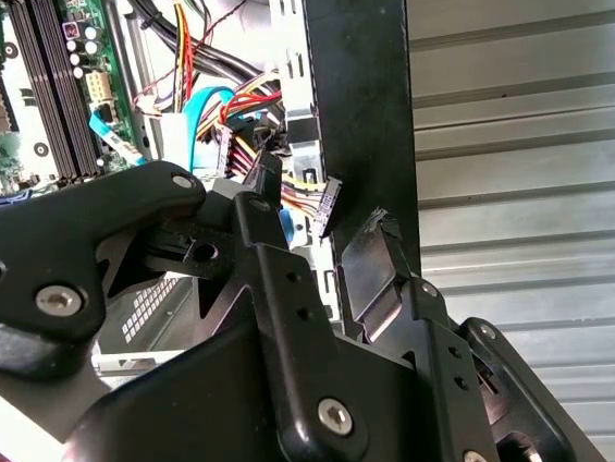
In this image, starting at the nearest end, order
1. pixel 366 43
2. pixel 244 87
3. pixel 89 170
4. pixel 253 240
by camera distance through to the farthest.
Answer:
pixel 253 240
pixel 366 43
pixel 244 87
pixel 89 170

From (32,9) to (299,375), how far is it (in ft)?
1.171

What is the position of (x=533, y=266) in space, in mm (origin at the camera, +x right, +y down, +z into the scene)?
(188, 30, 363)

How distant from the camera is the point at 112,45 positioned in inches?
12.43

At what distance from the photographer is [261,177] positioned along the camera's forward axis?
0.441 ft

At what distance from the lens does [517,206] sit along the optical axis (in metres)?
0.348

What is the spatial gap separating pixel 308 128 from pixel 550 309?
0.308m

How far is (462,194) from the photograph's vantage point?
348mm

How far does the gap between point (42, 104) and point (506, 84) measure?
349 mm

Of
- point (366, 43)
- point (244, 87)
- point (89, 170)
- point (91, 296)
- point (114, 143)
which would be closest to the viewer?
point (91, 296)

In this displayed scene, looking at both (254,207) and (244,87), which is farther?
(244,87)

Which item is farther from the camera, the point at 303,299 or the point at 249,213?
the point at 249,213

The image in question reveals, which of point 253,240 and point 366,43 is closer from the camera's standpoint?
point 253,240

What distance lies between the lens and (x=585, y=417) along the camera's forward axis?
403 millimetres

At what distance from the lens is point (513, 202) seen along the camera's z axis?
13.64 inches

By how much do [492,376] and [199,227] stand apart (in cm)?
8.3

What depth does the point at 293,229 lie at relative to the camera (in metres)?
0.198

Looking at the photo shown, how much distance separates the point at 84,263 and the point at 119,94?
29.4 centimetres

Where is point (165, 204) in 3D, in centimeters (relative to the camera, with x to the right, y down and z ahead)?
(-3.3, -0.6, 9.8)

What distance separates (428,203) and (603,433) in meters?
0.283

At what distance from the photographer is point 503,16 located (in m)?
0.306

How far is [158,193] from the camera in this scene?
9.8 centimetres

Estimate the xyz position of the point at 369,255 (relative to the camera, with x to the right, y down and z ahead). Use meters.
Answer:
(0.020, 0.008, 0.143)
